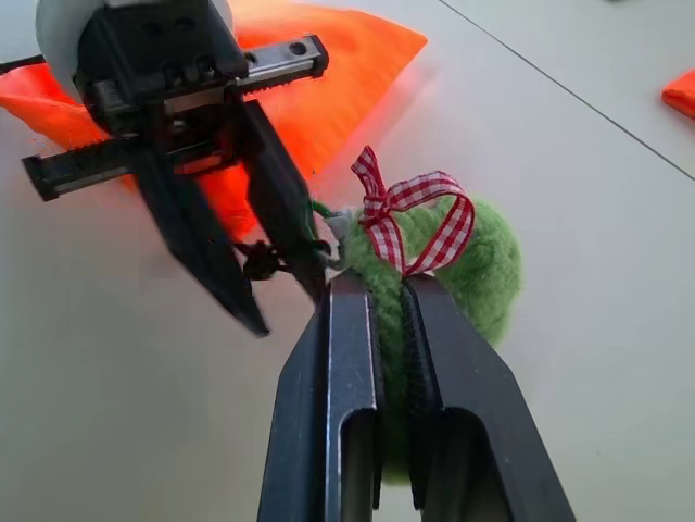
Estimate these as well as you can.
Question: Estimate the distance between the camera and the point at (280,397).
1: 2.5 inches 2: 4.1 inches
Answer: 1: 2.5 inches

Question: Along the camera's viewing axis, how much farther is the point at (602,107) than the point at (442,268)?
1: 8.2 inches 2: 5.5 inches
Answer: 1: 8.2 inches

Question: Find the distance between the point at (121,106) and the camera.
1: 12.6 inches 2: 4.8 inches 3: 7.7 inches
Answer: 2: 4.8 inches

